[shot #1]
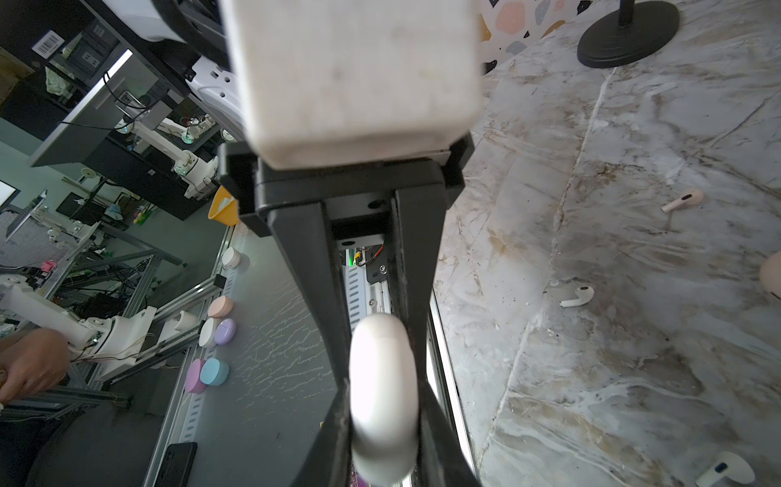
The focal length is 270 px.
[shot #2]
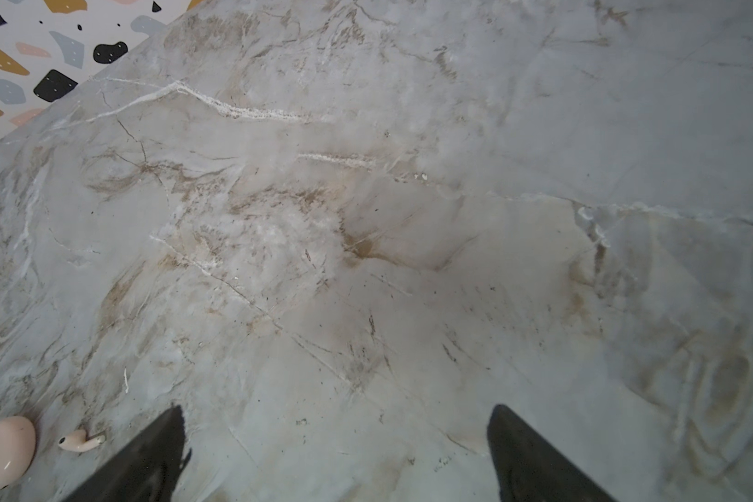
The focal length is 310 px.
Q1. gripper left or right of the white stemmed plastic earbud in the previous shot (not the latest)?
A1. left

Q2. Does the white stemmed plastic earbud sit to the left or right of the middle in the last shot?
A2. left

